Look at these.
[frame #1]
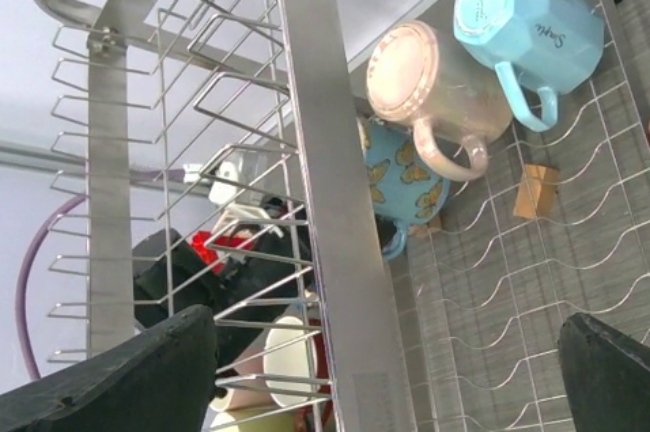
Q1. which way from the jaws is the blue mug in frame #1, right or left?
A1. Right

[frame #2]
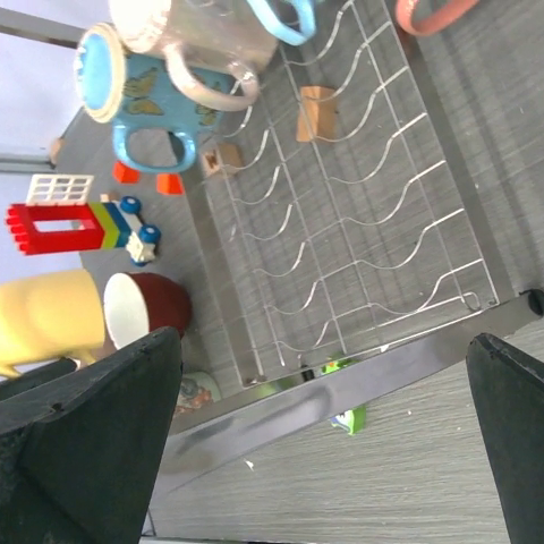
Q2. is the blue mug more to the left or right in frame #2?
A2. Left

